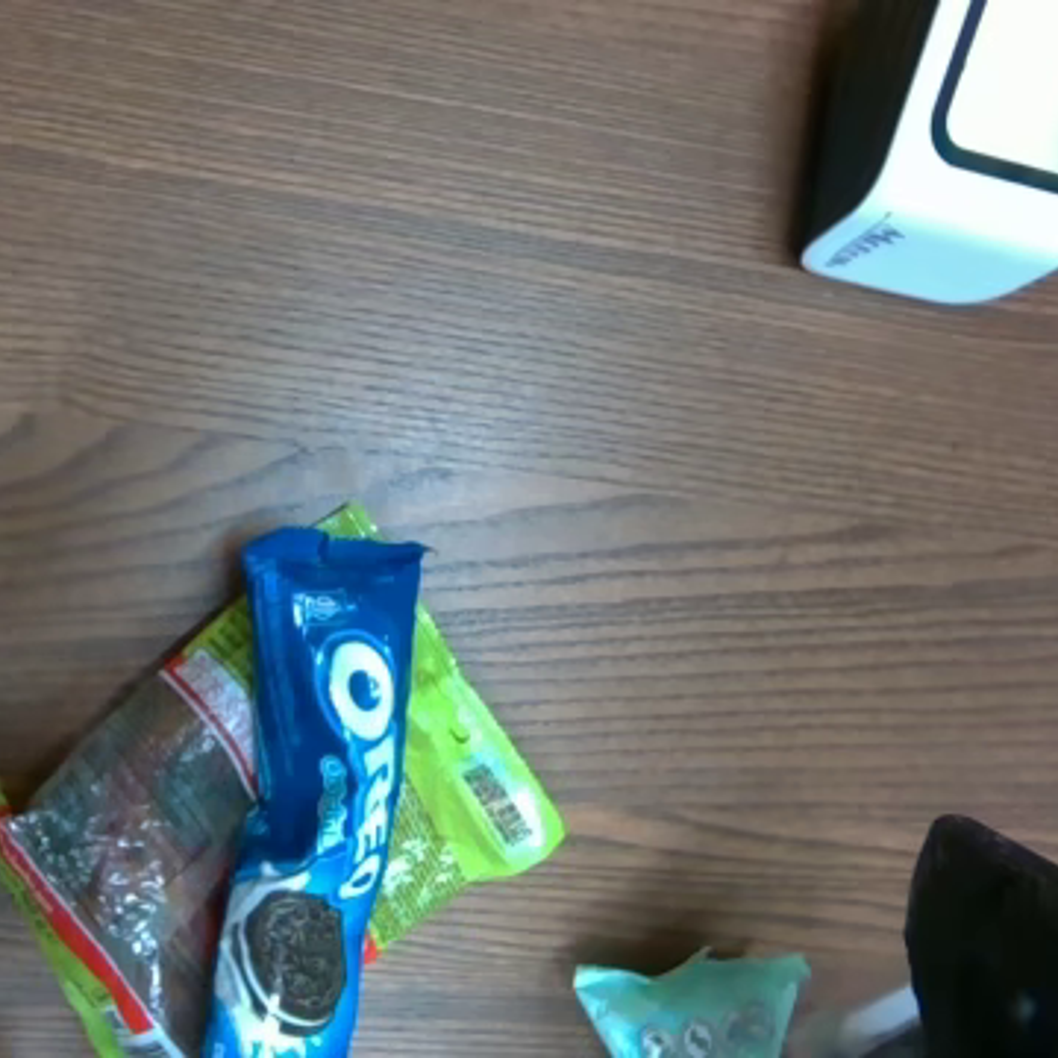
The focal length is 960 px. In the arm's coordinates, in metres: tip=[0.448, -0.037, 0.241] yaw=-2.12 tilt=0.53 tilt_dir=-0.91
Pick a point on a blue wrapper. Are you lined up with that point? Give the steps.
Blue wrapper: pixel (333, 586)
Spot straight below the gripper: (258, 664)
Offset right in the picture ~ 0.022 m
Offset up in the picture ~ 0.024 m
Picture right, in the arm's axes = (cos(yaw), sin(yaw)) = (cos(-2.12), sin(-2.12)) = (-0.522, -0.853)
Picture up, in the arm's axes = (-sin(yaw), cos(yaw)) = (0.853, -0.522)
Move = offset right * picture right + offset up * picture up = 0.022 * (-0.522, -0.853) + 0.024 * (0.853, -0.522) = (0.009, -0.031) m
Goal = tip + move = (0.448, -0.037) + (0.009, -0.031) = (0.457, -0.068) m
Length of the move = sqrt(0.009**2 + (-0.031)**2) = 0.032 m
Lined up (within 0.02 m)? 0.032 >= 0.02, so no
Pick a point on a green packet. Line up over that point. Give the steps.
Green packet: pixel (110, 856)
Spot straight below the gripper: (258, 664)
Offset right in the picture ~ -0.044 m
Offset up in the picture ~ -0.061 m
Picture right, in the arm's axes = (cos(yaw), sin(yaw)) = (cos(-2.12), sin(-2.12)) = (-0.522, -0.853)
Picture up, in the arm's axes = (-sin(yaw), cos(yaw)) = (0.853, -0.522)
Move = offset right * picture right + offset up * picture up = -0.044 * (-0.522, -0.853) + (-0.061) * (0.853, -0.522) = (-0.029, 0.069) m
Goal = tip + move = (0.448, -0.037) + (-0.029, 0.069) = (0.419, 0.032) m
Length of the move = sqrt((-0.029)**2 + 0.069**2) = 0.075 m
Lined up before moving (within 0.02 m)? 0.075 >= 0.02, so no
